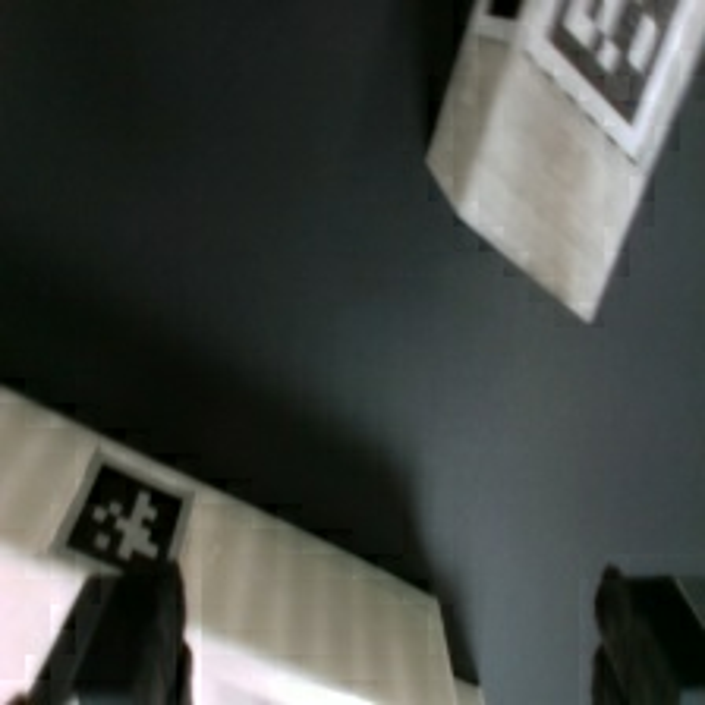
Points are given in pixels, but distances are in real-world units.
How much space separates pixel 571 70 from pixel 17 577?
0.383 feet

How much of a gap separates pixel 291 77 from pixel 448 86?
0.04 meters

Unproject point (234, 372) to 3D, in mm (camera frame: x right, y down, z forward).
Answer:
(-31, 4, 126)

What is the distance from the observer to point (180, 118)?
112 mm

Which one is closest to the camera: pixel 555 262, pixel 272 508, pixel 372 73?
pixel 555 262

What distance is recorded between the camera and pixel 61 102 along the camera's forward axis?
0.11m

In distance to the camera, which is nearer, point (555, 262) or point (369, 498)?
point (555, 262)

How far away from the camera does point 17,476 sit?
0.352 feet

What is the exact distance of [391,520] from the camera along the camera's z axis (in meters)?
0.14

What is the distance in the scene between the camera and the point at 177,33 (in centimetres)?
10.9

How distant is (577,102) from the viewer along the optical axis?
8.7cm

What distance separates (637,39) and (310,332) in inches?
3.03

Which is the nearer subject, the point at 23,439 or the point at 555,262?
the point at 555,262

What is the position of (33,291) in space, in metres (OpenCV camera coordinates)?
(-0.077, -0.007, 0.118)

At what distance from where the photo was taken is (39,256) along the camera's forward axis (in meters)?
0.12

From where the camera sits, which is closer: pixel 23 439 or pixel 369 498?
pixel 23 439

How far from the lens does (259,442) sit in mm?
130

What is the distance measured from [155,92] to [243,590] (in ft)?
0.22

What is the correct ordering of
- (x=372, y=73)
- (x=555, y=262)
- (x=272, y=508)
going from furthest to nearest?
(x=272, y=508), (x=372, y=73), (x=555, y=262)

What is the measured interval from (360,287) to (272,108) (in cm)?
3.2

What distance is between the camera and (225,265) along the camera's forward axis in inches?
4.72

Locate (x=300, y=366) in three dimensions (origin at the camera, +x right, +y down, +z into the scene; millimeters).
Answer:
(-15, 3, 127)

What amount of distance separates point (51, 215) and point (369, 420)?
80 mm
